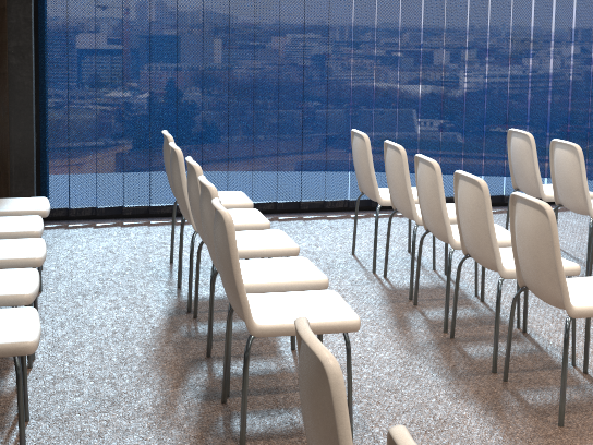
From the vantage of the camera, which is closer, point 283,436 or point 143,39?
point 283,436

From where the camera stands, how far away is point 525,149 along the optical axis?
638 cm

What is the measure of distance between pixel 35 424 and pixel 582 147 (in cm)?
602

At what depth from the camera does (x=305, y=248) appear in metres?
6.85

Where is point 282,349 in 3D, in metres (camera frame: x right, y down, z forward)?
(-0.06, 0.61, 4.75)

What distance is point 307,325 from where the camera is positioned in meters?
2.20

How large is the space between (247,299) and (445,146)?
4.91 metres

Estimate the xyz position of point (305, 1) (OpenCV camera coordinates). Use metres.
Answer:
(0.07, -1.79, 7.64)

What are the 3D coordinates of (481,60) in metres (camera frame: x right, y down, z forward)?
(1.60, -1.40, 8.11)

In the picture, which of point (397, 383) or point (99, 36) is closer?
point (397, 383)

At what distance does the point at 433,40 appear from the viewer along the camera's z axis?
313 inches

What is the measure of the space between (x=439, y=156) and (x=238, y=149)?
177 cm

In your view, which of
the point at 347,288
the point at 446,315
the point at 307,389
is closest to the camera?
the point at 307,389

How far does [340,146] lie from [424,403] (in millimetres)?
4124

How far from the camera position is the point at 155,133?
7.60 metres

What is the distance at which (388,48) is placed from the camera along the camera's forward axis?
7892 mm

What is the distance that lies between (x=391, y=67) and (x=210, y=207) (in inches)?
164

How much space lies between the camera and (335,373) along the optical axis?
201cm

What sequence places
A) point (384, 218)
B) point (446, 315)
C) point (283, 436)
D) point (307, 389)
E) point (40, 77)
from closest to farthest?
1. point (307, 389)
2. point (283, 436)
3. point (446, 315)
4. point (40, 77)
5. point (384, 218)

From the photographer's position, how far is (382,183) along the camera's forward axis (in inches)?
320

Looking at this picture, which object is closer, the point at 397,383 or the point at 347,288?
the point at 397,383

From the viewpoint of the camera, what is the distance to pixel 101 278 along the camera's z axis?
237 inches

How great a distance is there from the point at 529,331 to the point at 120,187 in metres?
3.80
